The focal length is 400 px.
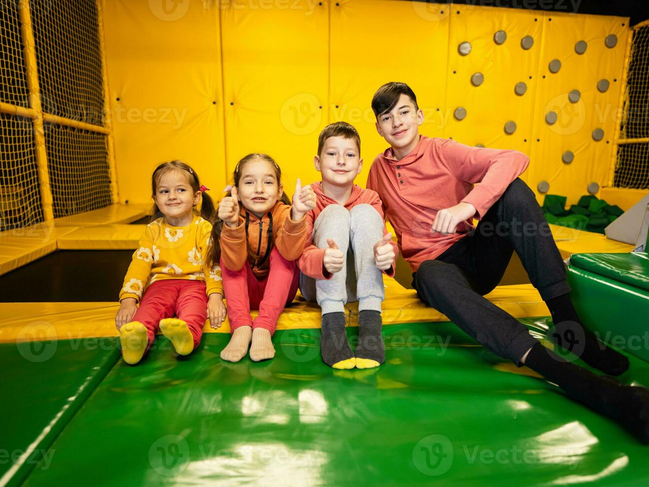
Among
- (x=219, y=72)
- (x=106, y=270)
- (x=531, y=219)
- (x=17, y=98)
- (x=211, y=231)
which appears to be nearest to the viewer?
(x=531, y=219)

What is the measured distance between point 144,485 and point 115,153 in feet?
12.7

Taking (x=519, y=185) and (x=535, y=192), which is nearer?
(x=519, y=185)

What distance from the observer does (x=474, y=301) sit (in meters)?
1.13

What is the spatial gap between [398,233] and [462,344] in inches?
18.9

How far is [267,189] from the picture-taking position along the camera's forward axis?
1.37 metres

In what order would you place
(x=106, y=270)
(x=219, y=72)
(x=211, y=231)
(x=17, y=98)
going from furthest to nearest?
(x=219, y=72) > (x=17, y=98) > (x=106, y=270) > (x=211, y=231)

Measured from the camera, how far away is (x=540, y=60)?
158 inches

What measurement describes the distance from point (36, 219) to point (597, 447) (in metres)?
3.57

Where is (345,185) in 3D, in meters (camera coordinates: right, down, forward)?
(0.08, -0.21, 1.42)

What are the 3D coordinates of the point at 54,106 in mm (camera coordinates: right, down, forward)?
(-2092, -1065, 3152)

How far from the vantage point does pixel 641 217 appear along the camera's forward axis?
8.76 feet

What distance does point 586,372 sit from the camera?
0.93m

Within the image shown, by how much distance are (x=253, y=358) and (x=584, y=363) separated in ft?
3.17

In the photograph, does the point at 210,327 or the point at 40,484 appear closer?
the point at 40,484

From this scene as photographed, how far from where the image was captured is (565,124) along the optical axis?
415 cm

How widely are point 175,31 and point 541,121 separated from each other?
375 centimetres

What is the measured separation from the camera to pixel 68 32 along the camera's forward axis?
3.35 m

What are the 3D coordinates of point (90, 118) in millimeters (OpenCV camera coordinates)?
(-2108, -1125, 3653)

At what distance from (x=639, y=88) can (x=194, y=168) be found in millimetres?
4678

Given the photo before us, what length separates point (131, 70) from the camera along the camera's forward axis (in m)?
3.81

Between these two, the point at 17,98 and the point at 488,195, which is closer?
the point at 488,195

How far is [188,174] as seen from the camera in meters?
1.51
